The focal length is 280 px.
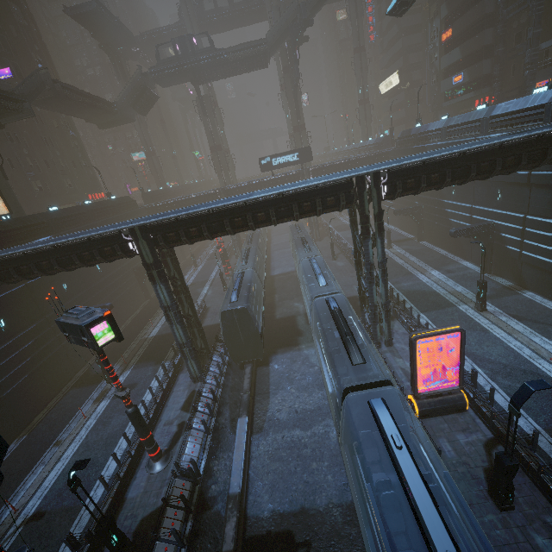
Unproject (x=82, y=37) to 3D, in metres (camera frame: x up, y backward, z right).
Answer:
(57.89, -67.00, -47.00)

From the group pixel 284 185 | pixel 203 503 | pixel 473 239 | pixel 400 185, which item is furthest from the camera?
pixel 473 239

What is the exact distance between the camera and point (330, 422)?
16344 millimetres

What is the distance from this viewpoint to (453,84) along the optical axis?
128 ft

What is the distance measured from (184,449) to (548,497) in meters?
15.6

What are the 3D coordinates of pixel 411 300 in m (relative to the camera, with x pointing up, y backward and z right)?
(-2.18, -24.45, 12.04)

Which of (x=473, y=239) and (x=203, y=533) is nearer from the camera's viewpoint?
(x=203, y=533)

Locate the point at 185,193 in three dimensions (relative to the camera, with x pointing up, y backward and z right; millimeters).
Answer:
(20126, -67438, -22023)

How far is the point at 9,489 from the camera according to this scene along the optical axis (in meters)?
15.6

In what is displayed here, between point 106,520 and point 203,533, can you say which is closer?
point 106,520

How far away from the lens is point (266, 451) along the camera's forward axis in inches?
612

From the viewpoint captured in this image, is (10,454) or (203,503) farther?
(10,454)

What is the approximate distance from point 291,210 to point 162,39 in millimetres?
63261

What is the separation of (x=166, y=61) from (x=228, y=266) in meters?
31.7

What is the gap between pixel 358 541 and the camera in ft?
36.6

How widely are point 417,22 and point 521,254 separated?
182ft

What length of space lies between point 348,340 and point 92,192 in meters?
55.3

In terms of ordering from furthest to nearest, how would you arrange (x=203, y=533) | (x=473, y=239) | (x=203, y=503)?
(x=473, y=239), (x=203, y=503), (x=203, y=533)

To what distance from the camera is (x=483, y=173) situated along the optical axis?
1561cm

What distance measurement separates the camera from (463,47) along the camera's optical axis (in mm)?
35938

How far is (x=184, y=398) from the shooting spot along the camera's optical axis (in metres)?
19.3

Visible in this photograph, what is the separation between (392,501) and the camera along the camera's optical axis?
7820 mm

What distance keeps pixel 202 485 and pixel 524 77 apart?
4672 centimetres
